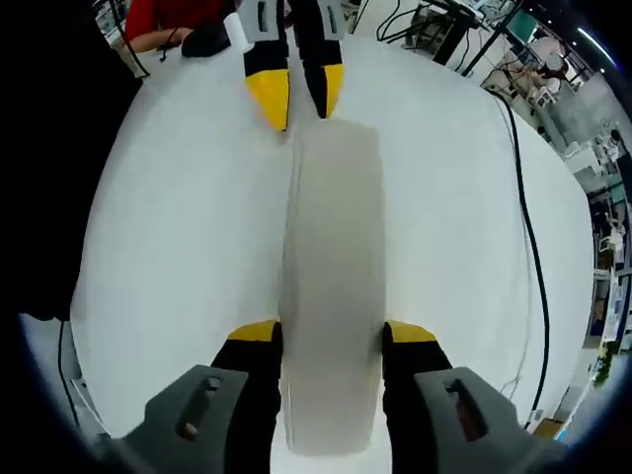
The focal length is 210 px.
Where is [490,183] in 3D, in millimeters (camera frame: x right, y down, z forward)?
(172, -51, 167)

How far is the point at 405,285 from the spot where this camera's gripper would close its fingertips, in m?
0.048

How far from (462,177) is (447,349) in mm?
154

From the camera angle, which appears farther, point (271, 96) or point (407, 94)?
point (407, 94)

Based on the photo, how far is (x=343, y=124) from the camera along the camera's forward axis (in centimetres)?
12.8

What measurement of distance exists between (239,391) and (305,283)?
0.061 metres

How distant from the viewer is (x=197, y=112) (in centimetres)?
14.9

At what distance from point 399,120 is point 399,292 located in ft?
0.491

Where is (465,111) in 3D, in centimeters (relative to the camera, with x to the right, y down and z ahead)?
(17.5, -15.2, 18.8)

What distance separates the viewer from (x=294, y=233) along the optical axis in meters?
0.107

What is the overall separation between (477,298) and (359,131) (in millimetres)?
167

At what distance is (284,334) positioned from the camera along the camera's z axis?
3.76 inches

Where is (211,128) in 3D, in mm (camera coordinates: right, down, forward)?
(-101, -90, 146)

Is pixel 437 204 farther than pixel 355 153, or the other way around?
pixel 437 204

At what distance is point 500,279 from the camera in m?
0.147

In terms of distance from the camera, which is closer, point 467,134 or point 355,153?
point 355,153

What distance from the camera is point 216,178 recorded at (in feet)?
0.452

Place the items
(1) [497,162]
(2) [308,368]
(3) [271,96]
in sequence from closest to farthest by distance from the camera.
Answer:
(2) [308,368], (3) [271,96], (1) [497,162]

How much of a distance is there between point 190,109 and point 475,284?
0.316m

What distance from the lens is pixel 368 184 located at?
4.62 inches

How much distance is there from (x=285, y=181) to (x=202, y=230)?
7.0cm

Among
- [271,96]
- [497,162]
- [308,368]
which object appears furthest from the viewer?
[497,162]

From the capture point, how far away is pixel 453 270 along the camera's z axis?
0.470 feet

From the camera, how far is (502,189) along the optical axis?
16.9 cm

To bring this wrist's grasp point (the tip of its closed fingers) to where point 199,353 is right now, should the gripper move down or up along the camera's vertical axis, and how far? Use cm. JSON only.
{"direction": "down", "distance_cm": 3.3}

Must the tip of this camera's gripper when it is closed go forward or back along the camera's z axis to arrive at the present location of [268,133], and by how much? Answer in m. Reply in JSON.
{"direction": "forward", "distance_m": 0.021}

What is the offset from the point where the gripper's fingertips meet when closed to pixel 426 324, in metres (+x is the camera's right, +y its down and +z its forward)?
(0.063, 0.014, 0.005)
